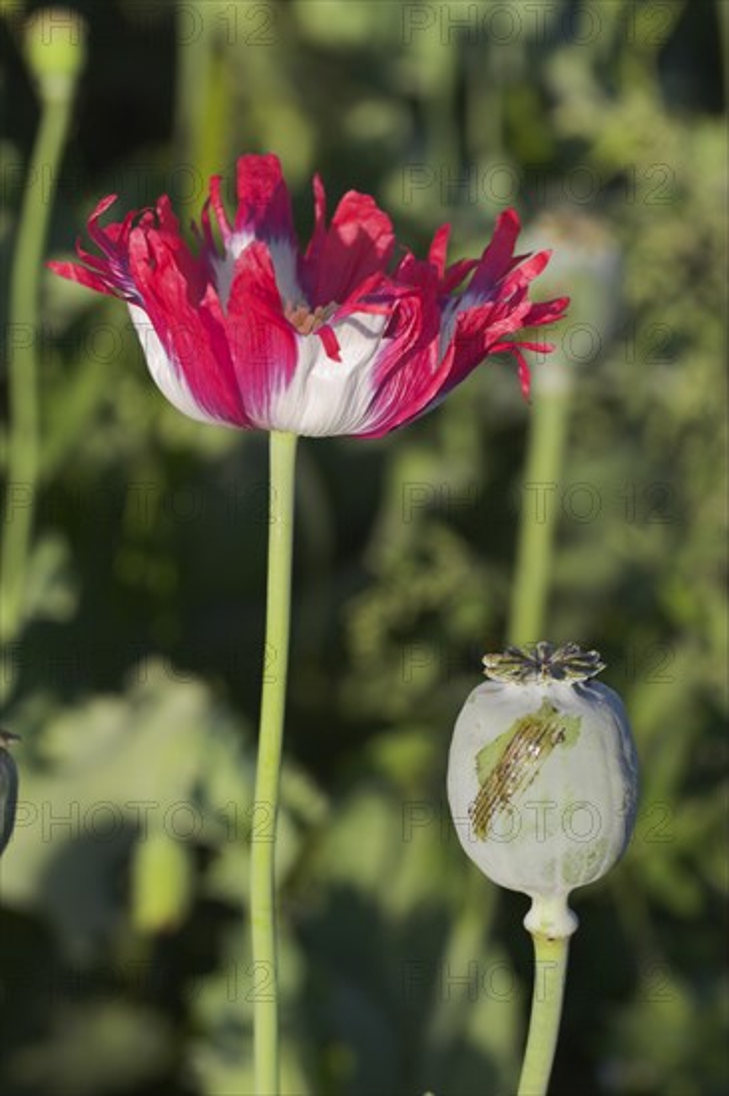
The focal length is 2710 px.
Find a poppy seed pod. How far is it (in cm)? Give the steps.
Location: (542, 778)
Edge pixels: (540, 644), (548, 935)
Span in pixels = sqrt((548 - 540)**2 + (935 - 644)**2) = 291 px
True span ~ 5.3 cm
Depth = focal length * true span / span in pixels = 2710 * 5.3 / 291 = 49.4 cm
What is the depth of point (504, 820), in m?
0.50
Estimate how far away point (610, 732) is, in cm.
49.6
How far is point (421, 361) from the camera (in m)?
0.52
